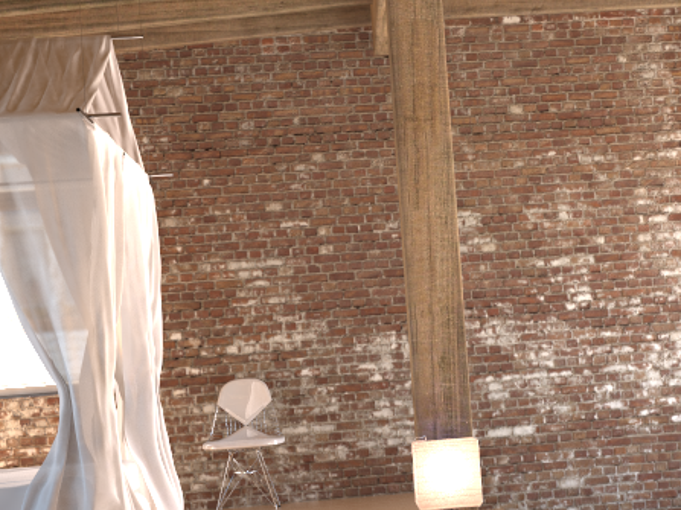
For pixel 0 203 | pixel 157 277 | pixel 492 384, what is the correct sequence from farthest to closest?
pixel 492 384, pixel 157 277, pixel 0 203

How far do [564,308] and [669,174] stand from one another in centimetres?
126

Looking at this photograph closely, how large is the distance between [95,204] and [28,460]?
3901 millimetres

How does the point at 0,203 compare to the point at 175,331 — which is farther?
the point at 175,331

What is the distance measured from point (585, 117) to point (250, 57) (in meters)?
2.46

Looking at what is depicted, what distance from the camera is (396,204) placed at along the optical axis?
9673mm

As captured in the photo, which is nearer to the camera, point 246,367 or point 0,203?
point 0,203

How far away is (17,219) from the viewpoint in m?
6.19

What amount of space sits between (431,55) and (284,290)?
298 cm

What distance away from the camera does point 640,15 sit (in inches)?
385

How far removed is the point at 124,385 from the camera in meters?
7.68

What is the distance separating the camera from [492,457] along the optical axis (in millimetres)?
9500

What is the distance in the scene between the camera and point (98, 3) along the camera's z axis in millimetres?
8563

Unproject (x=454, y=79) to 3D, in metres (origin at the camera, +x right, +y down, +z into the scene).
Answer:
(0.83, -1.27, 9.75)

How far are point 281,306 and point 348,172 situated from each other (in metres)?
1.07

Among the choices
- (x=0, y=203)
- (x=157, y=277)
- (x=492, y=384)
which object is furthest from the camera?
(x=492, y=384)

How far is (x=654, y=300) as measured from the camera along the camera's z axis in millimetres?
9586

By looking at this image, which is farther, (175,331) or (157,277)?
(175,331)

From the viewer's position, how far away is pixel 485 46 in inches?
385

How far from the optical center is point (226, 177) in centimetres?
970

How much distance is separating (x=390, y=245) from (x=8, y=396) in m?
2.87

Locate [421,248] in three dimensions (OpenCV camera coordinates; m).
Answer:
(0.42, -0.03, 7.00)

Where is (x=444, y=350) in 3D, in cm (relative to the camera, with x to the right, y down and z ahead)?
(54, 50, 695)
